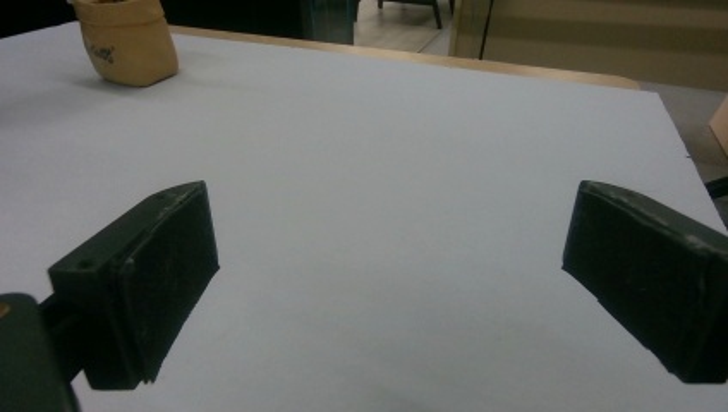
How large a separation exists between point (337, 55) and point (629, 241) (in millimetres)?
430

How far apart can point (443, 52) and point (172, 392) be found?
9.436ft

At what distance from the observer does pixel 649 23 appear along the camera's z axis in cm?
124.3

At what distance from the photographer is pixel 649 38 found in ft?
4.15

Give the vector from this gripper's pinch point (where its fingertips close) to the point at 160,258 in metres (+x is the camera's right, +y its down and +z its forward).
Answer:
(-0.046, 0.003, -0.043)

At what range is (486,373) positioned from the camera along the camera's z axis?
14.5 cm

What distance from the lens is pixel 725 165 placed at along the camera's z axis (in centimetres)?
147.9

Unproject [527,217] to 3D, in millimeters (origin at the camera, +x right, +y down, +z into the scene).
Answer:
(96, 7, 217)

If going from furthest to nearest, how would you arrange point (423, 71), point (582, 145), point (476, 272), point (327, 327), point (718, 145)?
point (718, 145) > point (423, 71) > point (582, 145) > point (476, 272) > point (327, 327)

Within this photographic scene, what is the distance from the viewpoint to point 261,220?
219 millimetres

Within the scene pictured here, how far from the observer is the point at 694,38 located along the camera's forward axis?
4.006 feet

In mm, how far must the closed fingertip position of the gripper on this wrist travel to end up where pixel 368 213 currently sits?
110

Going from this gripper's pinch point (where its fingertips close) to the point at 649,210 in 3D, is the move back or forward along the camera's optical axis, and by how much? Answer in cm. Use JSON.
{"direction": "back", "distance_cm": 3.9}

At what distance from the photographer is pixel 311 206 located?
228 mm

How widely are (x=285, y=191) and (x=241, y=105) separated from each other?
145mm

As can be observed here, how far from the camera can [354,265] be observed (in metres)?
0.19

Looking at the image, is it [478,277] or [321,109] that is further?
[321,109]

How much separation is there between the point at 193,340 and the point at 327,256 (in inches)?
2.85

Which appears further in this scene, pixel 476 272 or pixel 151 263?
pixel 476 272

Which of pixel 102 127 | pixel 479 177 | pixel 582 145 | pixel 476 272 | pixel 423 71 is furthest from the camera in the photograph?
pixel 423 71

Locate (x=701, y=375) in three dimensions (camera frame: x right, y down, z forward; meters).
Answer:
(0.057, 0.029, 0.063)

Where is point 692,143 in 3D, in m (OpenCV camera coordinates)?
(1.443, -0.274, 1.624)

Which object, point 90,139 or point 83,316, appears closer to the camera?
point 83,316

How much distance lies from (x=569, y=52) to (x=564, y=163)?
1.40m

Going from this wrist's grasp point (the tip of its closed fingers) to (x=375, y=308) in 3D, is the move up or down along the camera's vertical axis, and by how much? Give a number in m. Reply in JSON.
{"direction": "down", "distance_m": 0.040}

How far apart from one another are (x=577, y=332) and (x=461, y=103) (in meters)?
0.23

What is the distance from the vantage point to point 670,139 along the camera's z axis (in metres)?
0.28
